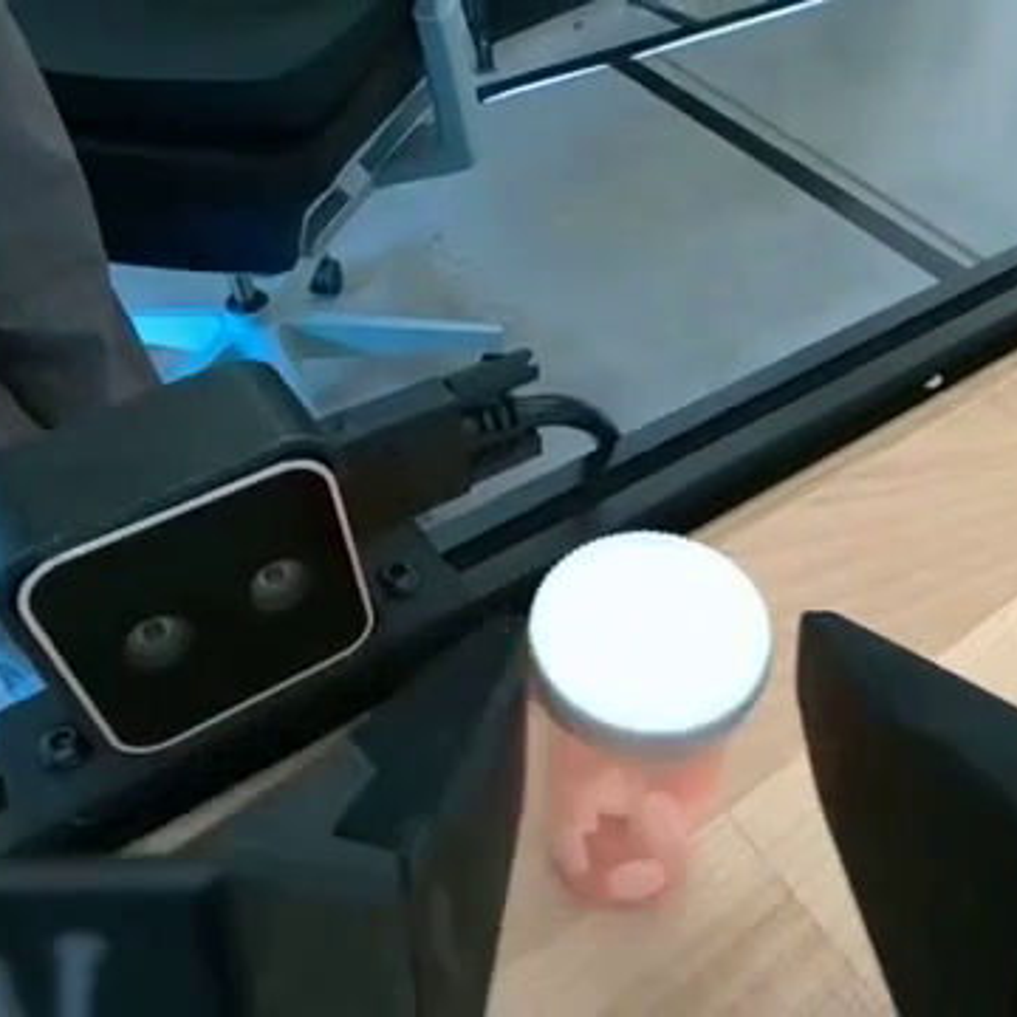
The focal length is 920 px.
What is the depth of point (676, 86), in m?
2.109
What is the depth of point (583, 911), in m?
0.140
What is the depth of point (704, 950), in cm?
13.7
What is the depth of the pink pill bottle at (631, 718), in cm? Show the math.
Physical size ≈ 2.1 cm
Edges: (546, 718), (744, 718)
Apparent size = 744 − 546 = 198 px
Depth = focal length × physical size / apparent size = 920 × 2.1 / 198 = 9.8 cm
